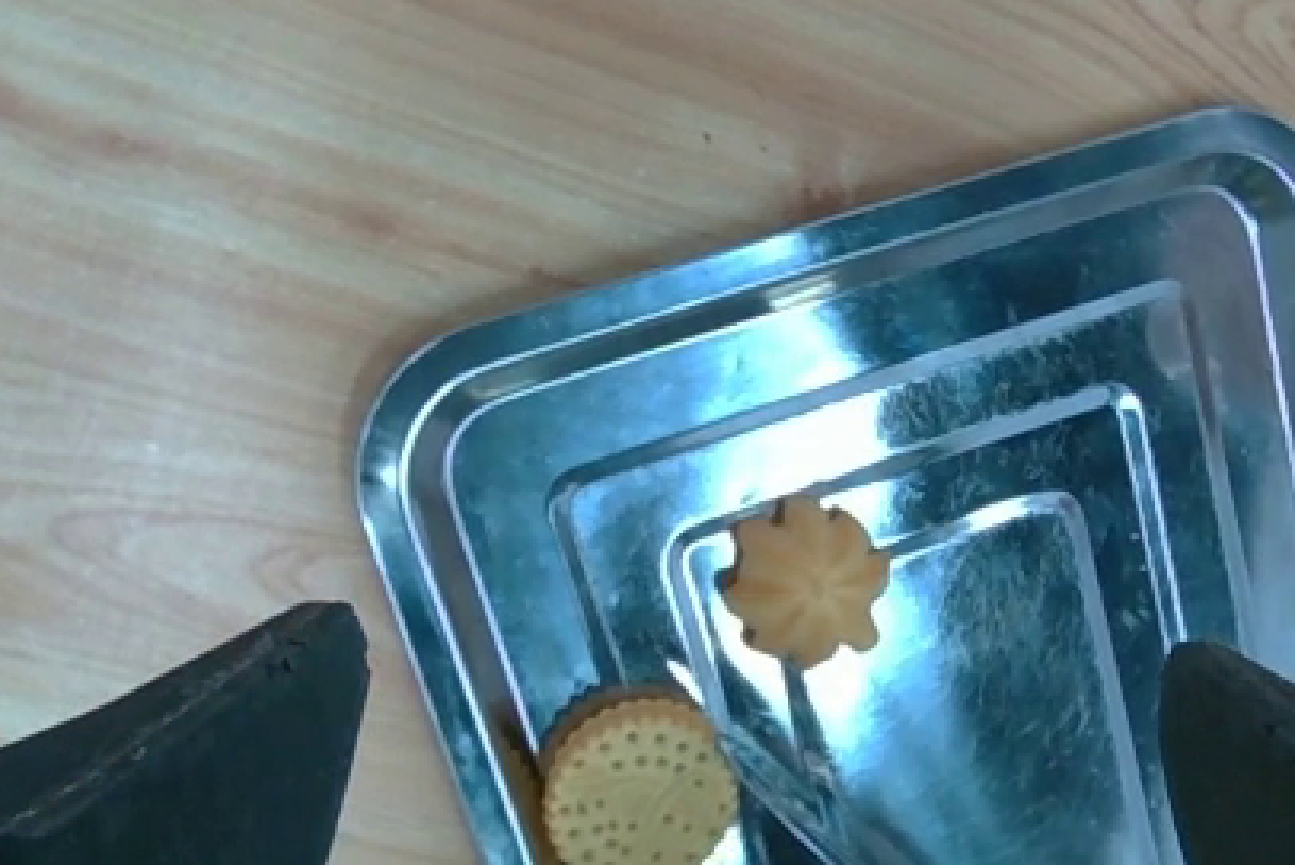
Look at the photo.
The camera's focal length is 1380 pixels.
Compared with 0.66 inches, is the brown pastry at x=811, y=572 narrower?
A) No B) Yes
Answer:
A
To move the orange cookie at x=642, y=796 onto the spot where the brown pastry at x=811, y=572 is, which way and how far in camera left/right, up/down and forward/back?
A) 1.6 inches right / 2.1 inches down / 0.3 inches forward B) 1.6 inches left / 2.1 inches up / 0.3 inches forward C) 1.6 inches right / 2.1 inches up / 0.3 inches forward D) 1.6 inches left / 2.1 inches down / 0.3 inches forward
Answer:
C
